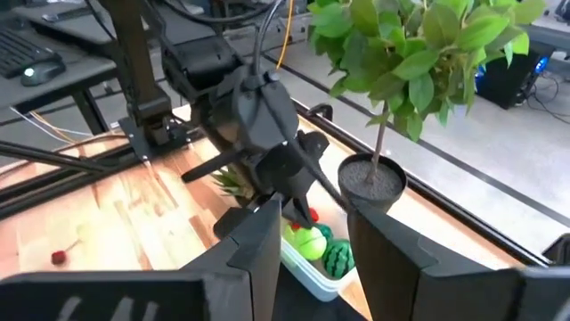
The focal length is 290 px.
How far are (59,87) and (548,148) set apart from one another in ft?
9.894

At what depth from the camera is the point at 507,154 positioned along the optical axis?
7.077 ft

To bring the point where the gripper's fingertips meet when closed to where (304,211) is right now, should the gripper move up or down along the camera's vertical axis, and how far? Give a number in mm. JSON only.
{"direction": "down", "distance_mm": 51}

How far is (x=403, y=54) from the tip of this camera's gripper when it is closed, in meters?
0.209

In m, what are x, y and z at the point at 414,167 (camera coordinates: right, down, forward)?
(0.881, 0.047, 2.050)

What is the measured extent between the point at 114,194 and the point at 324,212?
0.442m

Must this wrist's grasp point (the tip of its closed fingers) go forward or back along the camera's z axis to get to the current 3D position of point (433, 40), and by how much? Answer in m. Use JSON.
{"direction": "forward", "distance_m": 0.132}

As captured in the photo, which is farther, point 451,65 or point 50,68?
point 50,68

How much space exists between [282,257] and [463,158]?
6.959ft

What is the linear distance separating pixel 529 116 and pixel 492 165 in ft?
3.150

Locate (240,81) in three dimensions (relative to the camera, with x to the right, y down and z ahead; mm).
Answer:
(-47, -74, 270)

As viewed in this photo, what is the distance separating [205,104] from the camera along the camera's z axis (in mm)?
316

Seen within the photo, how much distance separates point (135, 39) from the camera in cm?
49.4

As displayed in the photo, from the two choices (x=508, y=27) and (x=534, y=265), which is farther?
(x=534, y=265)

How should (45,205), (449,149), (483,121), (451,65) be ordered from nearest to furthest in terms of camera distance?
(451,65) < (45,205) < (449,149) < (483,121)

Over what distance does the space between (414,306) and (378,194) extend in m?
0.456

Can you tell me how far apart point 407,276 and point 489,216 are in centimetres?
204.8

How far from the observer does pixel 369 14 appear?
25.1 centimetres

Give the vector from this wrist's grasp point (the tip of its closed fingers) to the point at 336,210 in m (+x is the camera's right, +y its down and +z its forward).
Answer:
(0.073, 0.074, 0.423)

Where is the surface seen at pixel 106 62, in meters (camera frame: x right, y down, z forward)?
(-0.615, -0.326, 0.955)

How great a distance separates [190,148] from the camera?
0.724m

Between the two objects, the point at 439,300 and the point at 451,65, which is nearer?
the point at 439,300

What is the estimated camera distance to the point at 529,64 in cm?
247.6

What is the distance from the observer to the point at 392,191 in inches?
19.87

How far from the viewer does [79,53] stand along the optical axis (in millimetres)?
983

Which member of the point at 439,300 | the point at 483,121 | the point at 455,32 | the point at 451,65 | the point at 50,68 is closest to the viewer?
the point at 439,300

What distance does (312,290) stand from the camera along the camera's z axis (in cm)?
43.0
